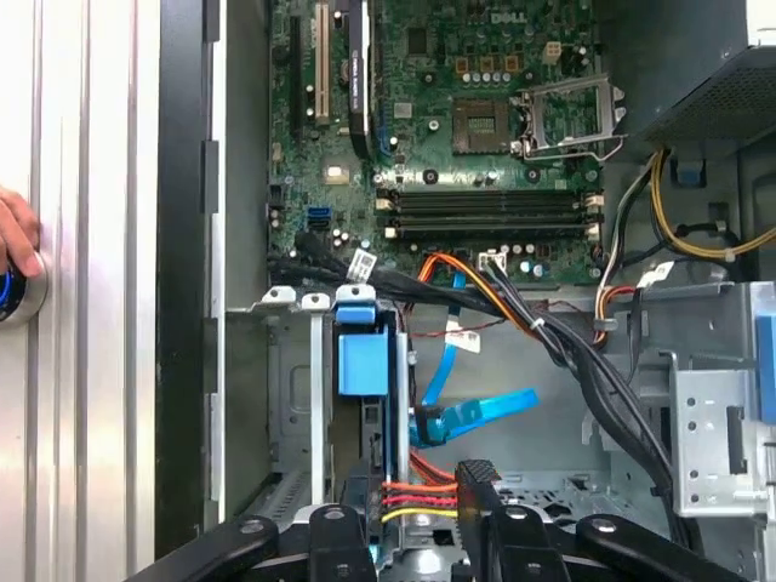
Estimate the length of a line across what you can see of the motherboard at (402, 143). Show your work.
Real size: about 21.5 cm
Edges: (270, 143), (568, 143)
Size in pixels = 568 - 270 = 298 px
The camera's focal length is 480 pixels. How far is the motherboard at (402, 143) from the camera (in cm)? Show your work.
Distance = focal length * real size / size in pixels = 480 * 21.5 / 298 = 34.6 cm
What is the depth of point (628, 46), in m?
0.318
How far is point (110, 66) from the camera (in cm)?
38.9
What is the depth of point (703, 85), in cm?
24.6
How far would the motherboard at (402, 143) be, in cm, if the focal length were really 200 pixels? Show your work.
Distance = focal length * real size / size in pixels = 200 * 21.5 / 298 = 14.4 cm
